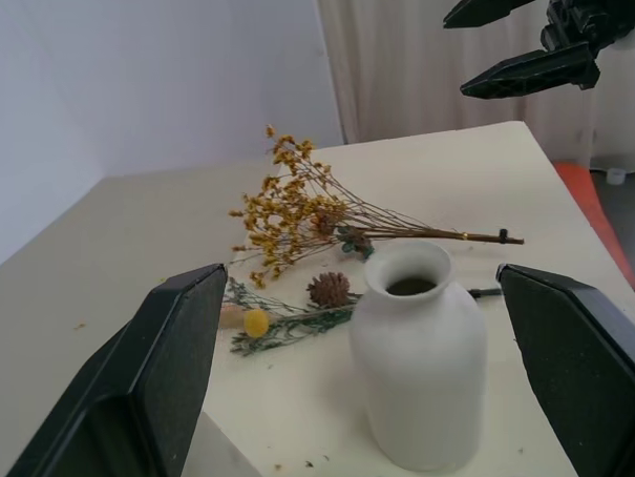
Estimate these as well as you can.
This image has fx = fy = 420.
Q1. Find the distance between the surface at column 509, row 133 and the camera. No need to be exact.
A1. Maybe 62 cm.

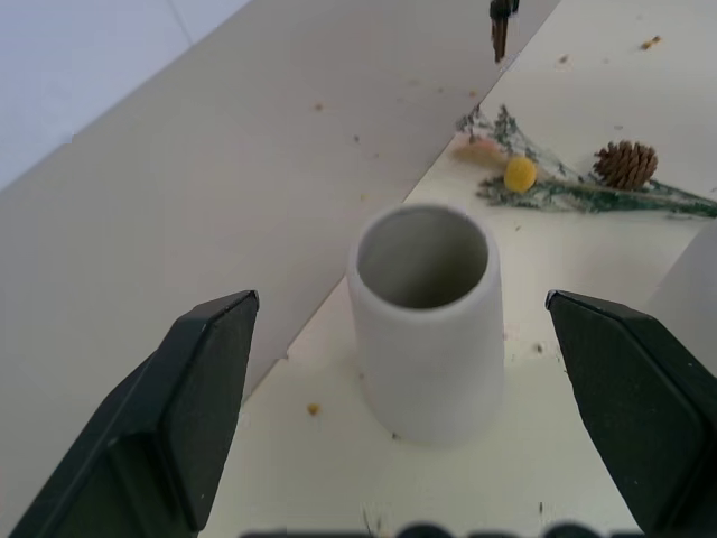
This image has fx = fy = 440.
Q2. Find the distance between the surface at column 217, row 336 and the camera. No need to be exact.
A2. Maybe 8 cm.

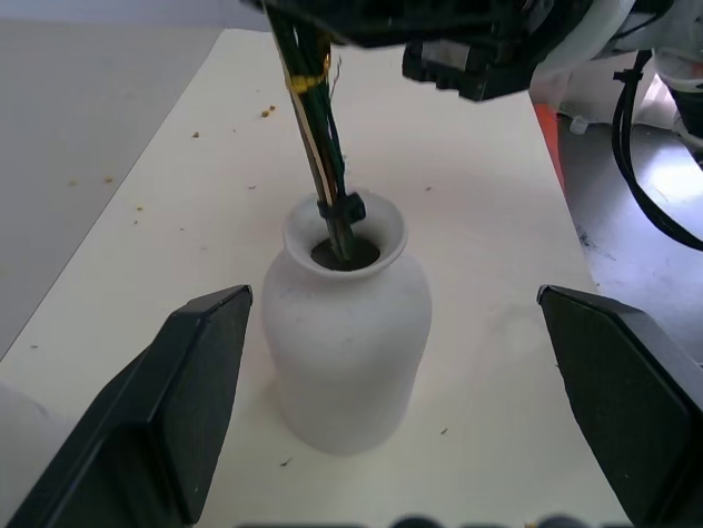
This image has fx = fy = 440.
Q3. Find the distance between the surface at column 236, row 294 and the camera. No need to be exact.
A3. Maybe 10 cm.

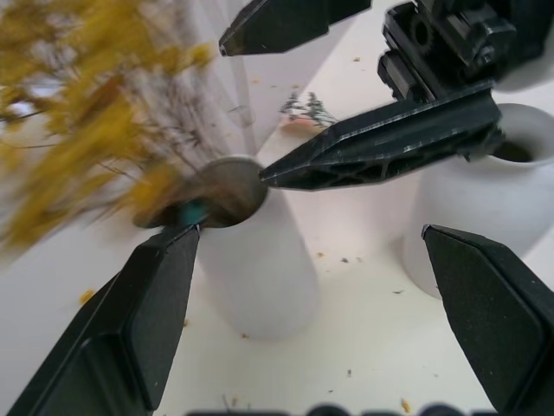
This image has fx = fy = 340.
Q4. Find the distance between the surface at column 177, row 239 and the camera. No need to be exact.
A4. Maybe 9 cm.

